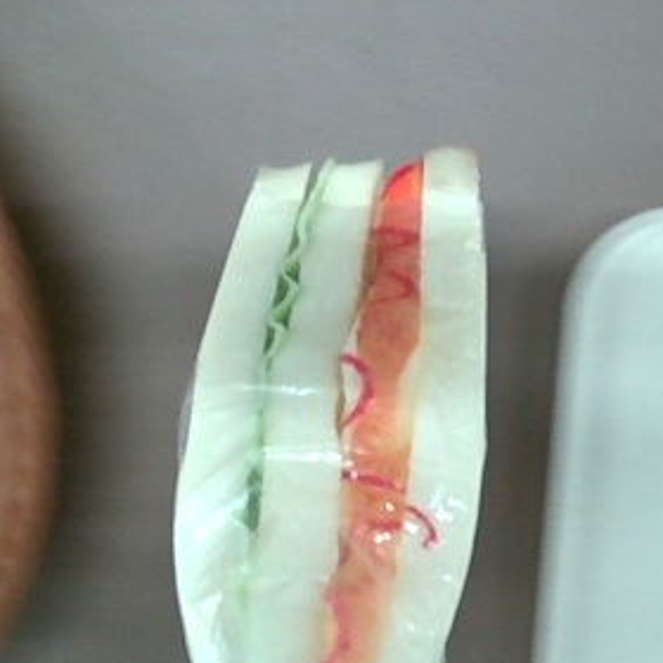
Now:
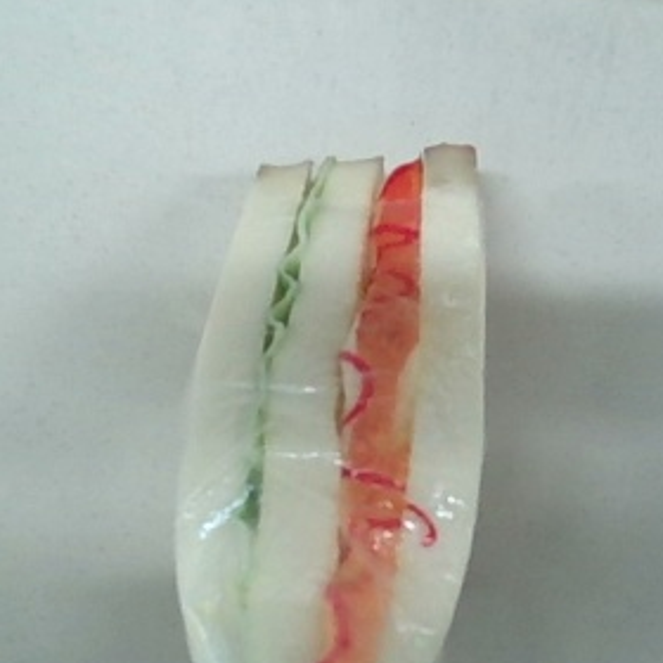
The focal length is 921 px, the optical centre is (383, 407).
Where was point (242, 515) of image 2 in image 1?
moved
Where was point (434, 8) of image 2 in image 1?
out of view
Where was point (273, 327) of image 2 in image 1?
moved
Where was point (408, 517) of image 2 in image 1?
moved
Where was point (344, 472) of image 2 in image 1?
moved
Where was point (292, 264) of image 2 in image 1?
moved
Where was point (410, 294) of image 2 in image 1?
moved
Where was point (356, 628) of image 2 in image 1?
moved
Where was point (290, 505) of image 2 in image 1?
moved
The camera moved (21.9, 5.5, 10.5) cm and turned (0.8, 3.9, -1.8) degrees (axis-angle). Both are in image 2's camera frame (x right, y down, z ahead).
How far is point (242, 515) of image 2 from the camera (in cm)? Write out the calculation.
Same point in image 1: it moved, so can't triangulate
Estimated depth ≈ 13.3 cm
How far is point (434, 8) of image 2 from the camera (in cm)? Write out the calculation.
Same point in image 1: out of view, so can't triangulate
Estimated depth ≈ 20.8 cm
